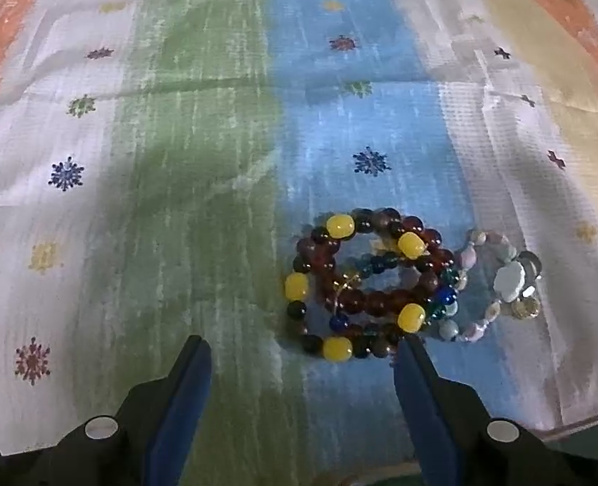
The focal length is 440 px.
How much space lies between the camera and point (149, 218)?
9.11 inches

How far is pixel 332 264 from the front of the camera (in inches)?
8.97

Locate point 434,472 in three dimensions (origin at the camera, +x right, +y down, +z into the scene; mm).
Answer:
(27, 46, 77)

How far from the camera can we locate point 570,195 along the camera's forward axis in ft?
0.863

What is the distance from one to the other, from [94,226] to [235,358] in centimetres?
10.7

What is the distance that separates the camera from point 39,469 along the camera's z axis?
0.064 m

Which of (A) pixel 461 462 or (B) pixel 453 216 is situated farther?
(B) pixel 453 216

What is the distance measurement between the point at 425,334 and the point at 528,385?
68 millimetres

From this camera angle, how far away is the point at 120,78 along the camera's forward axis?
27.8 cm

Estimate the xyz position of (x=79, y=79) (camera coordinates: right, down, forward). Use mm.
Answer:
(-159, -118, 274)

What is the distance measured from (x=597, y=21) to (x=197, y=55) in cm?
49.4

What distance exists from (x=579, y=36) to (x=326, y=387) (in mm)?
464

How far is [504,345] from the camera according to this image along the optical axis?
0.218 m

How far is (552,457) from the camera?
6.4 centimetres

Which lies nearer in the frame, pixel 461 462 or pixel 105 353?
pixel 461 462

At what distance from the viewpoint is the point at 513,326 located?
0.223 metres

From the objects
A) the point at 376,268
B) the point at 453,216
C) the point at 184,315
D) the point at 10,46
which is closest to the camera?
the point at 184,315

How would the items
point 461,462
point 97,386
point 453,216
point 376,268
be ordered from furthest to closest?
point 453,216 > point 376,268 > point 97,386 > point 461,462

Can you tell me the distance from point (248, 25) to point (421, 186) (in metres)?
0.186

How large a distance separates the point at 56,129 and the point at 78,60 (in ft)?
0.230

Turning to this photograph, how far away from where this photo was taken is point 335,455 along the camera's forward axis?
187 millimetres

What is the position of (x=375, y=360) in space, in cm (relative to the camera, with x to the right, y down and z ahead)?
(3.8, 5.8, 21.0)

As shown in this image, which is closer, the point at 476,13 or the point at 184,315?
the point at 184,315
